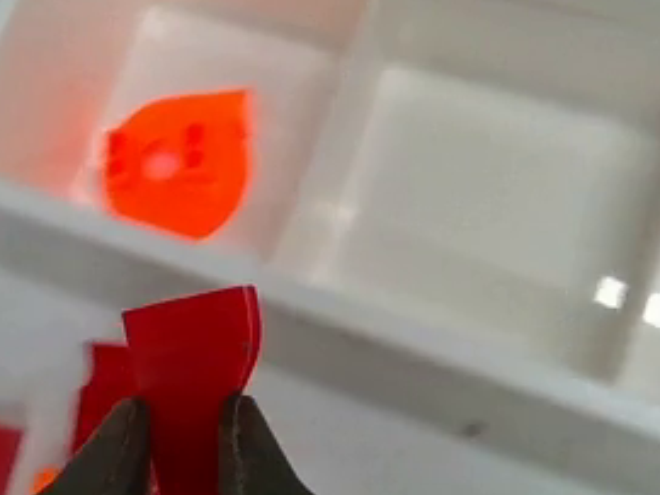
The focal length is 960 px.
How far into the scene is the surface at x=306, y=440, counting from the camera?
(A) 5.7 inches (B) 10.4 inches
B
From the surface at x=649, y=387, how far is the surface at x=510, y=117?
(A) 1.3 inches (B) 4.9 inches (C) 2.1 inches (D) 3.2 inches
D
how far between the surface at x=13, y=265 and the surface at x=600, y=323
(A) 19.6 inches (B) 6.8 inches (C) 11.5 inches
B
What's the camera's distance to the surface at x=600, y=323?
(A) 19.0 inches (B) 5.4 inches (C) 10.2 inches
C
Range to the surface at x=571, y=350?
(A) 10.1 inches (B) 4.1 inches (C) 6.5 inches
A
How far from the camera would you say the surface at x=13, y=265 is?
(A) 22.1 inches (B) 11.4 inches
B
